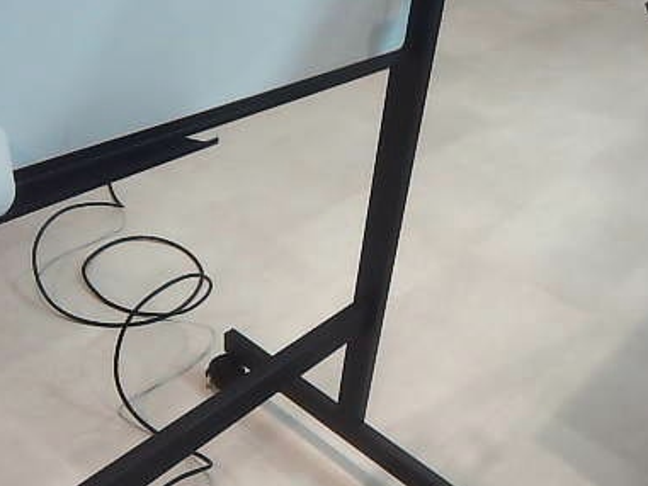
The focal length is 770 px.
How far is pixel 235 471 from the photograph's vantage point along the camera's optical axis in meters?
1.172

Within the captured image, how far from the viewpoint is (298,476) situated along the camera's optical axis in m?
1.170

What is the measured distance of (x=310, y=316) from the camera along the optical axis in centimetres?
147.8

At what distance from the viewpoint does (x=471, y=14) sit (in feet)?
9.687

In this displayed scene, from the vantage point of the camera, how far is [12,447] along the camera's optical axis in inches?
46.59

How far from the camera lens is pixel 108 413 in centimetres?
124.9

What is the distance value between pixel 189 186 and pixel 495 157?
0.809 metres

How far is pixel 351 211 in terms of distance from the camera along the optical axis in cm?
178.9

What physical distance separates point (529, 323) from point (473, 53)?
140.4cm

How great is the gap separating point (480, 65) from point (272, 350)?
1.540 metres

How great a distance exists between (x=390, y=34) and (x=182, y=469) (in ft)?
2.401

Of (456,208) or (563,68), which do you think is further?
(563,68)

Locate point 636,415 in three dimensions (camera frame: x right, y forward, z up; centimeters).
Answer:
(55.7, 132.1, -30.7)

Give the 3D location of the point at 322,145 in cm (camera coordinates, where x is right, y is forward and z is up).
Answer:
(-0.3, 204.1, 25.4)

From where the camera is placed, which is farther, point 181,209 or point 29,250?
point 181,209

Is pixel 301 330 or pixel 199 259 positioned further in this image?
pixel 199 259

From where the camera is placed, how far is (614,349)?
146.4 cm
